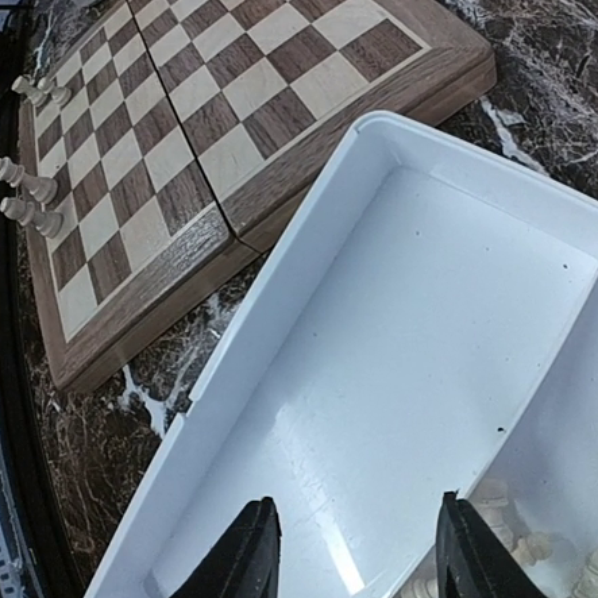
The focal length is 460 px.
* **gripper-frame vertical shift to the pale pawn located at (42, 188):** 0.038 metres up.
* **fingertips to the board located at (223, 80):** 0.223 metres.
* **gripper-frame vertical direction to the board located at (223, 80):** Up.
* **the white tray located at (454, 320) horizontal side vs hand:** Right.
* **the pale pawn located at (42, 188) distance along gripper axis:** 0.191 metres.
